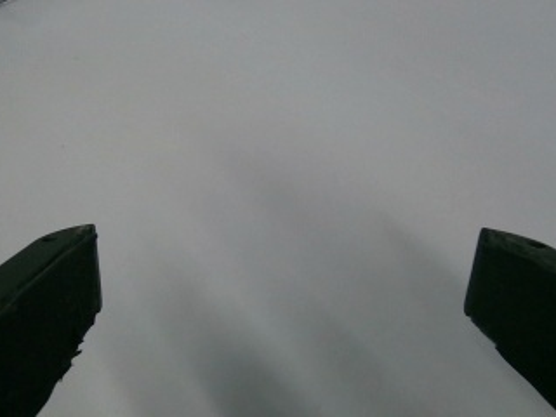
### how far between the spot at (504,336) and the spot at (52,330)
Report lengths in centimetres. Leave out the unit.
9.1

### Report the point-to-point distance between the spot at (412,256) and the spot at (212,369). Report lengths in centimetres. Leave out the unit.
8.5

### What's the z-distance of the spot at (284,42) from the camera? Report lengths in centimetres. Leave out the unit.
22.6

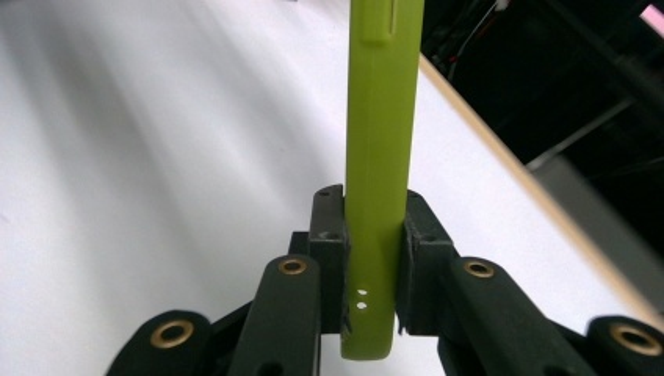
### how far between the spot at (342,83) and the spot at (652,182)
Report lengths in centimetres. Leave out the unit.
134.2

### Report the point-to-point distance between the spot at (121,65) and the spot at (541,177). Report lengths in centimetres. Leave out the unit.
154.7

### What's the z-distance of the spot at (342,83) from the camera? Report lengths in centimetres. Leave out the unit.
28.5

